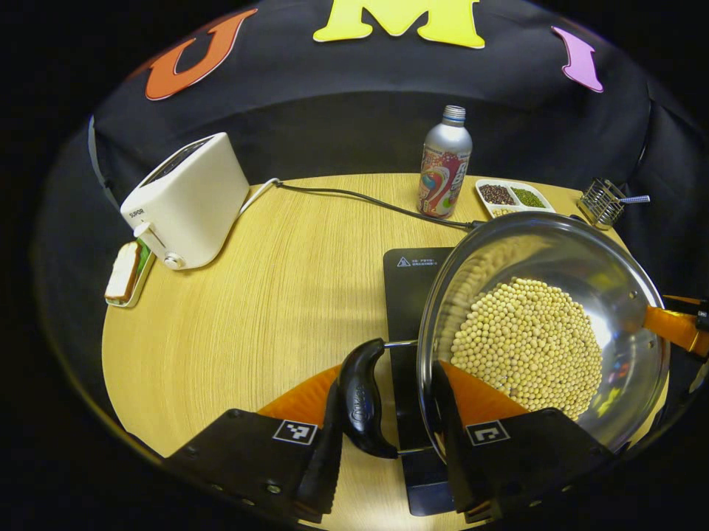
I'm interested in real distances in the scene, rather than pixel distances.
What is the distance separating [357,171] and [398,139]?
0.111 m

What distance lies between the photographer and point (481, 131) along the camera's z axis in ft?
1.108

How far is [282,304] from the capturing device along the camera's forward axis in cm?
26.9

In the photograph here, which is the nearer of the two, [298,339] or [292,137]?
[298,339]

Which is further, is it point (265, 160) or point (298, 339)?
point (265, 160)

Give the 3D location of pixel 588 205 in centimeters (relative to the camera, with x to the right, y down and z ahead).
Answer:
(45.6, -14.7, 28.2)

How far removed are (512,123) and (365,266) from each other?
1.418 ft

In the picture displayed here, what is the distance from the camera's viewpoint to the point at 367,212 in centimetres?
35.4

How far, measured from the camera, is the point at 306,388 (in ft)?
0.349

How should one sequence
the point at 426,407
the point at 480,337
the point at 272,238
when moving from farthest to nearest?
the point at 272,238, the point at 480,337, the point at 426,407

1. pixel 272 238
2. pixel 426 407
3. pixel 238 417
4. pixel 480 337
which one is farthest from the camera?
pixel 272 238

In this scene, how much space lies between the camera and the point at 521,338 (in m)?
0.154

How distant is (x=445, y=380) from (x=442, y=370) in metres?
0.010

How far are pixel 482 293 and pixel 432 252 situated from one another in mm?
70

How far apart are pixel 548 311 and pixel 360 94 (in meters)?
0.446

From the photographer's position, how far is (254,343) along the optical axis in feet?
0.791

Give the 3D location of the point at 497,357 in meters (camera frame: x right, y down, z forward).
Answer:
(0.110, 0.085, 0.149)

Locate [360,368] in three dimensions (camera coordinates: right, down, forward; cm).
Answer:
(0.1, 5.9, 10.9)

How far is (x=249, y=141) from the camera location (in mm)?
371

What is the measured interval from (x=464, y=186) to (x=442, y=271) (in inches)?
12.95

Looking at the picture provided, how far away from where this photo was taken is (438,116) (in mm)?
327

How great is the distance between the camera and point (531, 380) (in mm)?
131

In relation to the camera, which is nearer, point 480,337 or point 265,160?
point 480,337
